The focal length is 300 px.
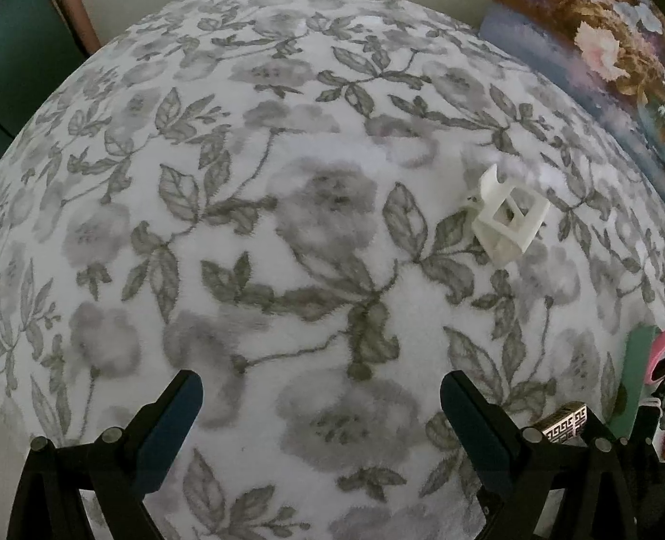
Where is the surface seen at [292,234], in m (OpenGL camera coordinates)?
(-0.022, 0.020, -0.162)

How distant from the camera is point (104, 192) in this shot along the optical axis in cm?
16.9

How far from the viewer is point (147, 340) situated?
140 millimetres

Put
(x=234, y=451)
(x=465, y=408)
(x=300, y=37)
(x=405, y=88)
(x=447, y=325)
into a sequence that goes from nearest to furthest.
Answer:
(x=465, y=408) → (x=234, y=451) → (x=447, y=325) → (x=405, y=88) → (x=300, y=37)

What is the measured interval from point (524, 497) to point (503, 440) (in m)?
0.022

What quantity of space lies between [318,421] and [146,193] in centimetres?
18.1

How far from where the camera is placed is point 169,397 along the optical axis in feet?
0.260

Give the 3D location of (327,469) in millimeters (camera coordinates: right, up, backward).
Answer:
(-2, -101, -125)

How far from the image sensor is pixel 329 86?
0.664 ft

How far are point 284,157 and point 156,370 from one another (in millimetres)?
150

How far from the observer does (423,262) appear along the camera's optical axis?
6.31 inches

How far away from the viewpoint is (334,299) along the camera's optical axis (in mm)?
152

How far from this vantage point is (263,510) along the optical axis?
0.116 metres

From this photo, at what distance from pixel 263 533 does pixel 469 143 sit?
28.9 cm

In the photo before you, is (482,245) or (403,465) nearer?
(403,465)

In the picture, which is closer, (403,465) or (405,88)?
(403,465)

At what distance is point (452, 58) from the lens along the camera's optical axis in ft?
0.758

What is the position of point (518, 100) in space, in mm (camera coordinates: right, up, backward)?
(188, 174, -218)

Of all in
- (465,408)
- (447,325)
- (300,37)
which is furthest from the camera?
(300,37)

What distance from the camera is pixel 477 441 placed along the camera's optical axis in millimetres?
74

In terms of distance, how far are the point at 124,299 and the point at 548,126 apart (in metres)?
0.385

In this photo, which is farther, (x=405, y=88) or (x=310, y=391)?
(x=405, y=88)

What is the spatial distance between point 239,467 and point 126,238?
0.156m
